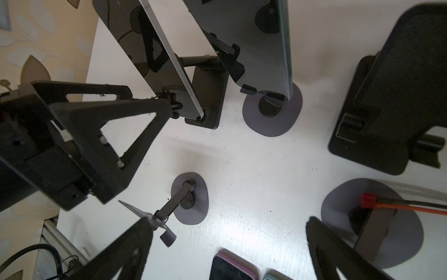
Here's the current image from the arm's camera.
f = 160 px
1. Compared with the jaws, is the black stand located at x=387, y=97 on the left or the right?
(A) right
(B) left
A
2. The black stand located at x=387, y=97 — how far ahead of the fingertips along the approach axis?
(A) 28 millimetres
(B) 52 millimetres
B
